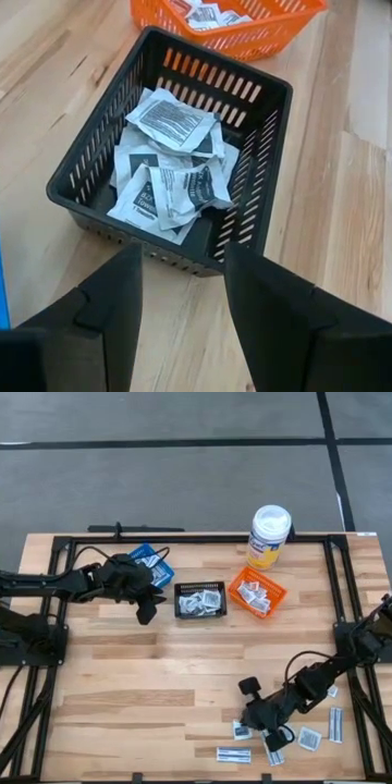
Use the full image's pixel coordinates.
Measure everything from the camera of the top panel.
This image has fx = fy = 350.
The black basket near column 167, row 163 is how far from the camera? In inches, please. The black basket near column 167, row 163 lies at roughly 9.8 inches from the camera.
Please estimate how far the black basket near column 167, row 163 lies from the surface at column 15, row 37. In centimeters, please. The black basket near column 167, row 163 and the surface at column 15, row 37 are 17.7 centimeters apart.
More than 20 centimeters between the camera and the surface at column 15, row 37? yes
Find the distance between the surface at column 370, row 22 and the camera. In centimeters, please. The z-distance from the camera to the surface at column 370, row 22 is 46.7 centimeters.
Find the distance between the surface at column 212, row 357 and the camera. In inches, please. In this image, the depth of the surface at column 212, row 357 is roughly 8.2 inches.
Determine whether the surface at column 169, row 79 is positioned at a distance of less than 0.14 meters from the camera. no
